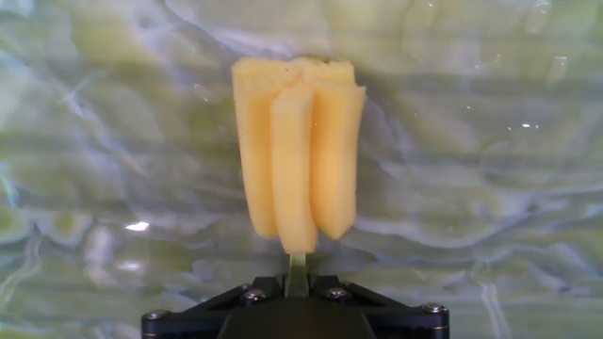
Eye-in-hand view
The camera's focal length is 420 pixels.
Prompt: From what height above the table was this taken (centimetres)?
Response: 16.1 cm

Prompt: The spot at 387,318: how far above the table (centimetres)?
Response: 9.6 cm

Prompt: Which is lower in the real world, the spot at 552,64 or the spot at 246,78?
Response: The spot at 552,64

